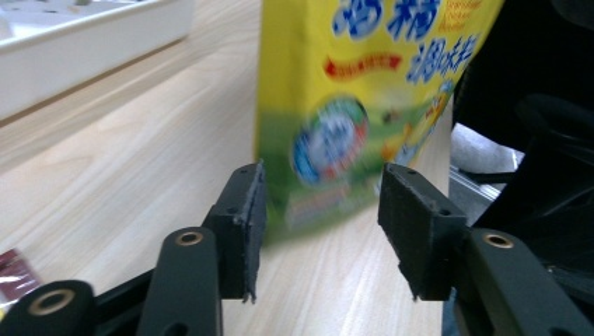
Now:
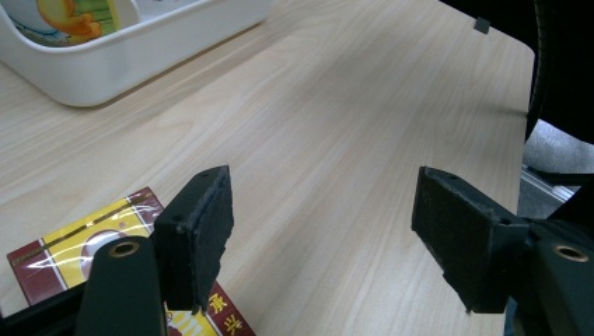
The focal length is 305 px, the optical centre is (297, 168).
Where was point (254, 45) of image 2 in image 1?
[173, 64]
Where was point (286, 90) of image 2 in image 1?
[209, 113]
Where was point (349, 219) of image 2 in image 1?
[279, 254]
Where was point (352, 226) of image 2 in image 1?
[282, 262]
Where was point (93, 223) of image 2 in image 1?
out of view
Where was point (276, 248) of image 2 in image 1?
hidden
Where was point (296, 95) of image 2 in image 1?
[220, 119]
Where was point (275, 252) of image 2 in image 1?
hidden
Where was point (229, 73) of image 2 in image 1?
[141, 96]
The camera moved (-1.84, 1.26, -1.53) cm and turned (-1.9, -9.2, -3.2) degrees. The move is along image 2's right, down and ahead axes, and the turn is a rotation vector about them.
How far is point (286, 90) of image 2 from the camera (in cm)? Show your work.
Same point in image 1: (209, 113)
Lens distortion: small
Without the rotation = (209, 113) rotated by (1.9, 9.2, 3.2) degrees = (263, 101)
Disparity in x = 263 - 286 = -23 px
Pixels from centre = 263 - 297 = -34 px
Depth = (focal length · move right - pixels from centre · move ahead) / disparity = (305 · (-1.84) - (-34) · (-1.53)) / (-23) = (-561.2 - 52.02) / (-23) = -613.22 / (-23) = 26.7 cm
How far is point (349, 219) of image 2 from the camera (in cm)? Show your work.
Same point in image 1: (279, 254)
Lens distortion: small
Without the rotation = (279, 254) rotated by (1.9, 9.2, 3.2) degrees = (324, 244)
Disparity in x = 324 - 349 = -25 px
Pixels from centre = 324 - 297 = 27 px
Depth = (focal length · move right - pixels from centre · move ahead) / disparity = (305 · (-1.84) - 27 · (-1.53)) / (-25) = (-561.2 - (-41.31)) / (-25) = -519.89 / (-25) = 20.8 cm
